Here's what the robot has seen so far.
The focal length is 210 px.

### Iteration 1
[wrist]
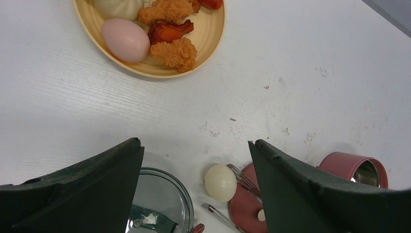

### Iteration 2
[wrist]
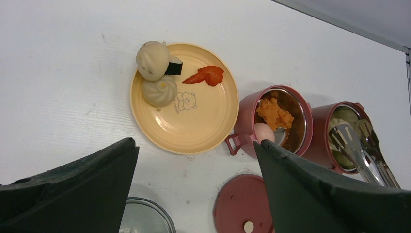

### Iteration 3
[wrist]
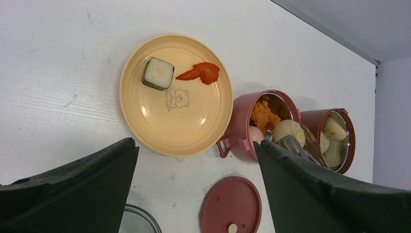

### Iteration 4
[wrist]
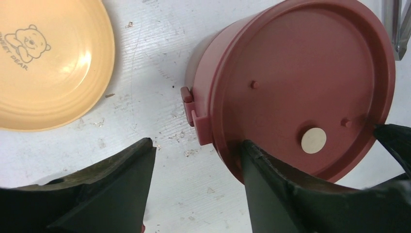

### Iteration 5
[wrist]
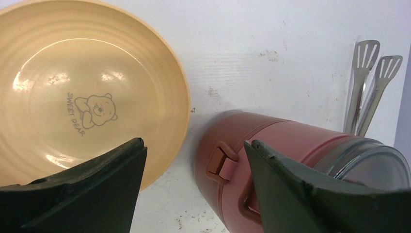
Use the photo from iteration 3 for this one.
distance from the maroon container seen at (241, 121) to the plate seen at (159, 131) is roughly 14.1 cm
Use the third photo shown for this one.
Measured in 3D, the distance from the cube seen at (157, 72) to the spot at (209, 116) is 12.5 cm.
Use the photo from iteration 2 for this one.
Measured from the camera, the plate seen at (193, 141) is 38.4 cm away.
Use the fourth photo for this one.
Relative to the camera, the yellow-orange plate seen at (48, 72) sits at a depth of 24.9 cm.
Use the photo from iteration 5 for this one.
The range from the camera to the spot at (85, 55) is 20.5 cm.
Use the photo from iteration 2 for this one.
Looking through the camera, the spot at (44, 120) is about 30.9 cm away.
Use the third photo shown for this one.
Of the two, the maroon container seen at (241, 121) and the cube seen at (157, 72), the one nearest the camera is the cube.
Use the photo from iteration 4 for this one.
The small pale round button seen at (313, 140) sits 15.6 cm from the camera.
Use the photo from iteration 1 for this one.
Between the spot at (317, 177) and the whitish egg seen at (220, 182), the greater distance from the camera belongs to the whitish egg seen at (220, 182).
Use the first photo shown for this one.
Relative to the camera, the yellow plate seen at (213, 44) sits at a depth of 31.4 cm.
